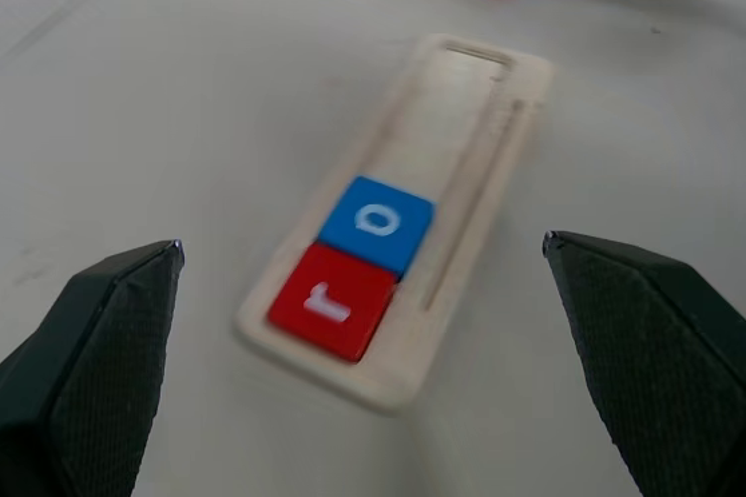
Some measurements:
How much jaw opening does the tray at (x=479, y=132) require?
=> ~7 centimeters
